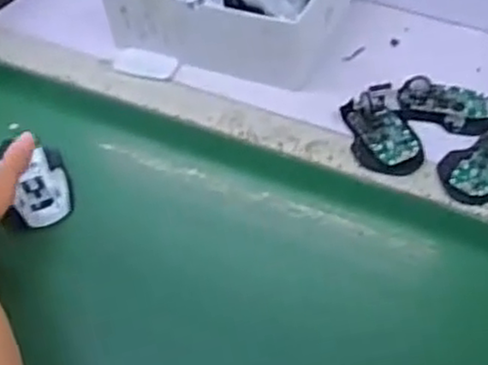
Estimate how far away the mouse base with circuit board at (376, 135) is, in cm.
72.7
